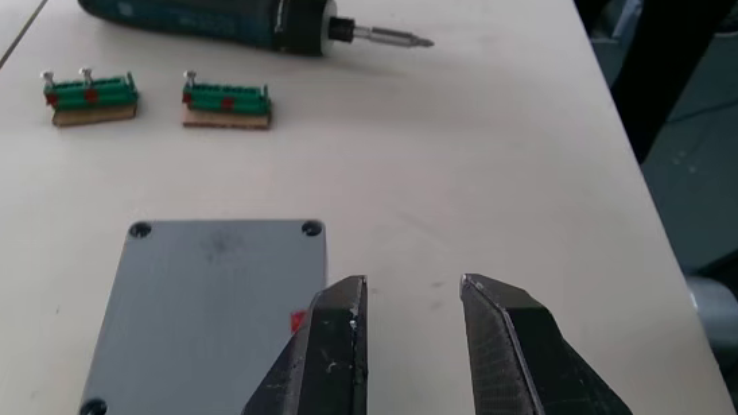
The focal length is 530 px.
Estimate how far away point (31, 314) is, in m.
0.225
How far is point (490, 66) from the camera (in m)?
0.350
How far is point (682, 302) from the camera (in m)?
0.248
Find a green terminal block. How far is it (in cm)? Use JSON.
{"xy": [212, 105], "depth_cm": 29.4}
